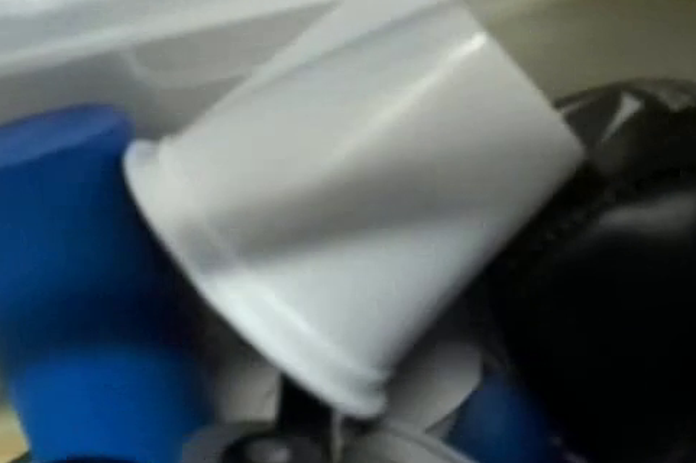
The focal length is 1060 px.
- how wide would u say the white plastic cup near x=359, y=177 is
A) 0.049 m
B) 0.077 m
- A
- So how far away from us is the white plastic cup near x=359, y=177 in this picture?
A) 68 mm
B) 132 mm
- B
